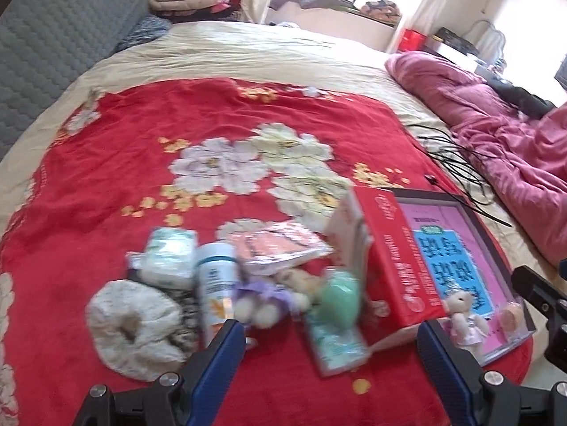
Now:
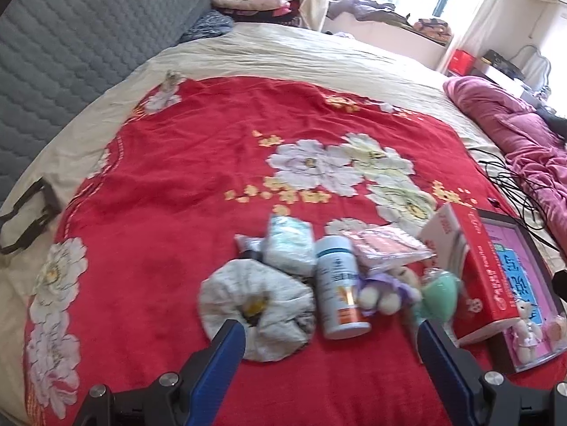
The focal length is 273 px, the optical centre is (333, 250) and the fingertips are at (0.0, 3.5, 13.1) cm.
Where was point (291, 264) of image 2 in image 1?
[165, 279]
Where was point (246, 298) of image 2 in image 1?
[123, 320]
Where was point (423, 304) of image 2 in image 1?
[320, 310]
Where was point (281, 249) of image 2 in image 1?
[154, 265]
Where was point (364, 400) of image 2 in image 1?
[257, 420]
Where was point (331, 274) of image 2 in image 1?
[205, 286]
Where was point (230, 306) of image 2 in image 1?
[111, 328]
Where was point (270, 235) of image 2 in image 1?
[147, 250]
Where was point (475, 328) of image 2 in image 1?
[383, 336]
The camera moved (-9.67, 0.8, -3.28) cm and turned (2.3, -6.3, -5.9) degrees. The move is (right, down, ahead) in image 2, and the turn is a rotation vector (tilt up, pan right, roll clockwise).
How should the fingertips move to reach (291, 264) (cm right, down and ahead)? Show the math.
In image 1: (165, 279)
Lens distortion: too large to triangulate
Depth by eye ~ 27.8 cm
Right of the camera = (x - centre x) * depth / focal length = (291 - 333) * 27.8 / 273 = -4.3 cm
Down from the camera = (y - centre y) * depth / focal length = (264 - 250) * 27.8 / 273 = 1.4 cm
From the fingertips = (right, down, depth) - fingertips = (-4.3, 1.4, 27.8) - (0.0, 3.5, 13.1) = (-4.3, -2.1, 14.7) cm
If I closed now, would that point be between the fingertips? no
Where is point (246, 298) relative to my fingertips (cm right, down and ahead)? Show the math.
In image 1: (123, 320)
Lens distortion: too large to triangulate
Depth by eye ~ 23.7 cm
Right of the camera ~ -7.9 cm
Down from the camera ~ 4.4 cm
From the fingertips = (right, down, depth) - fingertips = (-7.9, 4.4, 23.7) - (0.0, 3.5, 13.1) = (-7.9, 0.9, 10.6) cm
If I closed now, would that point be between the fingertips? no
